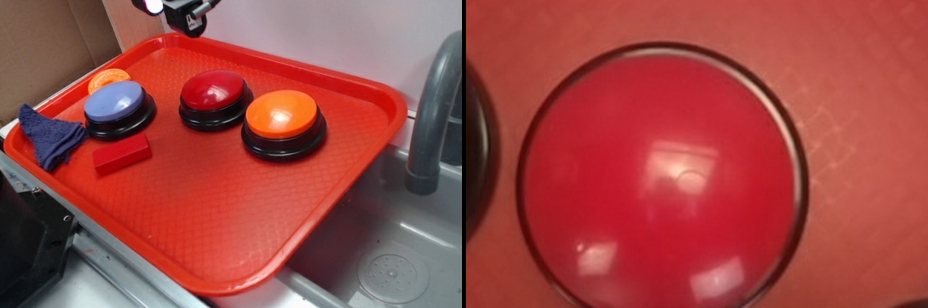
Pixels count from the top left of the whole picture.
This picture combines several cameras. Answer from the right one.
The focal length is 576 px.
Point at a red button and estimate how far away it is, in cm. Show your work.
Location: (663, 185)
Edge pixels: (566, 82), (756, 295)
Span in the image = √((756 − 566)² + (295 − 82)²) = 285 px
Physical span ≈ 7.6 cm
Depth = focal length × physical span / span in the image = 576 × 7.6 / 285 = 15.4 cm
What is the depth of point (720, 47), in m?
0.19
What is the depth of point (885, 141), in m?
0.19
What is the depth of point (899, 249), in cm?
18.7
